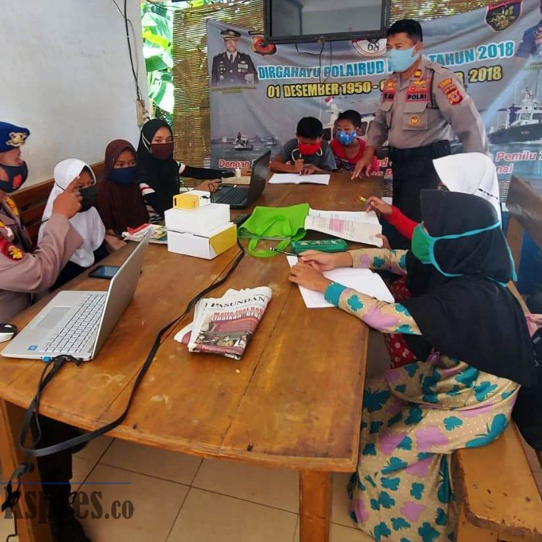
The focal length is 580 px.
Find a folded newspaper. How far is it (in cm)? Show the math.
Location: (225, 321)
Edges: (188, 346), (272, 292)
Apparent span = √((272 − 188)² + (346 − 292)²) = 100 px
Physical span ≈ 22.8 cm
Distance from the camera = focal length × physical span ÷ apparent span = 580 × 22.8 ÷ 100 = 132.2 cm
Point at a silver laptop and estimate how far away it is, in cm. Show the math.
Location: (78, 316)
Edges: (6, 357), (149, 241)
Apparent span = √((149 − 6)² + (357 − 241)²) = 184 px
Physical span ≈ 42.1 cm
Distance from the camera = focal length × physical span ÷ apparent span = 580 × 42.1 ÷ 184 = 132.7 cm
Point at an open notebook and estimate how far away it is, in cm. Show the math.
Location: (348, 280)
Edges: (299, 286), (385, 285)
Apparent span = √((385 − 299)² + (286 − 285)²) = 86 px
Physical span ≈ 23.0 cm
Distance from the camera = focal length × physical span ÷ apparent span = 580 × 23.0 ÷ 86 = 155.1 cm
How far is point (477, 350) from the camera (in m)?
1.306
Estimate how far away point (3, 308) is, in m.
1.710
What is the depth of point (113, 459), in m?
1.983
